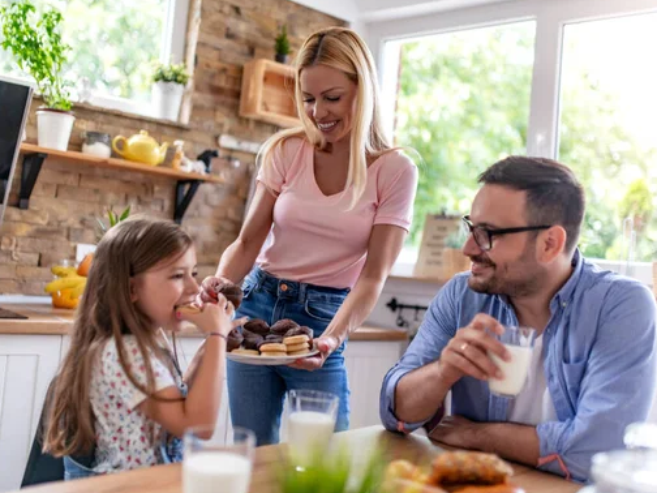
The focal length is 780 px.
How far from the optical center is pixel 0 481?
8.54 feet

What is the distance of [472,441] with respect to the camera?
5.05 feet

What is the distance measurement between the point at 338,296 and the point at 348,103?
542 millimetres

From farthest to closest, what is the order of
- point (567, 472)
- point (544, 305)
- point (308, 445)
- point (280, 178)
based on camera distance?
point (280, 178) → point (544, 305) → point (567, 472) → point (308, 445)

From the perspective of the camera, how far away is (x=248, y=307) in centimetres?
228

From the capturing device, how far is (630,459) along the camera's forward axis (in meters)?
0.96

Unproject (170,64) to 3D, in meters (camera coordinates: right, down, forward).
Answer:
(-0.74, -0.85, 3.65)

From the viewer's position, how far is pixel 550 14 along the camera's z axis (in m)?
3.54

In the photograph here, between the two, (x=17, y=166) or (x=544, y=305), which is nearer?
(x=544, y=305)

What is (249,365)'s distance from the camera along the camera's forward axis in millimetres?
2087

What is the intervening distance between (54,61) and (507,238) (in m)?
2.22

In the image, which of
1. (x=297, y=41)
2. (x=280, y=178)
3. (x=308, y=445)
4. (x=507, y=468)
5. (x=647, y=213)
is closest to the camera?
(x=308, y=445)

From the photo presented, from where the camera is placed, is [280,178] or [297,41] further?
[297,41]

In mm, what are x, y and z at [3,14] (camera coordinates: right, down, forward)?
(-1260, -897, 3047)

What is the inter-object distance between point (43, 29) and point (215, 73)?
821 millimetres

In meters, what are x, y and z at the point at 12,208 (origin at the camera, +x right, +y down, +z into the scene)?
(-1.28, -0.16, 3.20)

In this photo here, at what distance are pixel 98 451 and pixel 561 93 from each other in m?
2.76

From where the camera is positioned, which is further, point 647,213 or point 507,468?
point 647,213

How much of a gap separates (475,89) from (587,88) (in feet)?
1.91

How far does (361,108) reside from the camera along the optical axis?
2.15 meters

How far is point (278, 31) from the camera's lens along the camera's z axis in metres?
3.98

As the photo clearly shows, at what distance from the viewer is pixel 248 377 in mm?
2093

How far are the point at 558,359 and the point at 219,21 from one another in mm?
2669
